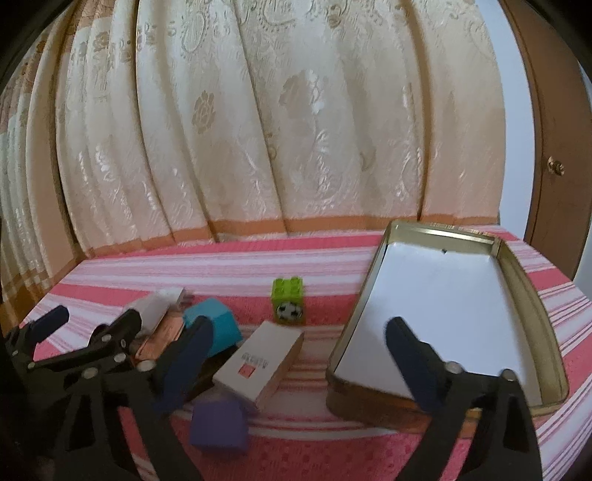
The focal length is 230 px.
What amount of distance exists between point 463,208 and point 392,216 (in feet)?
0.610

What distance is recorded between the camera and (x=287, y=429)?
0.129 meters

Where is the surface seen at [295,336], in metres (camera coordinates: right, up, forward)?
(-0.003, -0.069, 0.183)

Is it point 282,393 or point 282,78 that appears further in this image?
point 282,78

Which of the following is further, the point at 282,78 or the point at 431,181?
the point at 431,181

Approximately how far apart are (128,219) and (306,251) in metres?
0.422

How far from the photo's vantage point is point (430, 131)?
314mm

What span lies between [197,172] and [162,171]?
0.246 ft

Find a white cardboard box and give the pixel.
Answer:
(258, 363)

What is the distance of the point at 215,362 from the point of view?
0.176 m

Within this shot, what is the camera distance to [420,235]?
1.067 ft

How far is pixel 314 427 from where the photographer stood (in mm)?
129

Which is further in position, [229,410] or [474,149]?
[474,149]

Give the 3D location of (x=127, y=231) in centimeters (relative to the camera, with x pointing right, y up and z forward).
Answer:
(-41.5, 5.8, 43.4)

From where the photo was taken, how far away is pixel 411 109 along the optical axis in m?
0.302

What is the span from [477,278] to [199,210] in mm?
488

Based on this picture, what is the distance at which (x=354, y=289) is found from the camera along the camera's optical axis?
0.904 feet

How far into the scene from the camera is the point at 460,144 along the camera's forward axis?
0.323 metres

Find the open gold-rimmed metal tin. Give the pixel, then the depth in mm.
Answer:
(456, 308), 206 mm
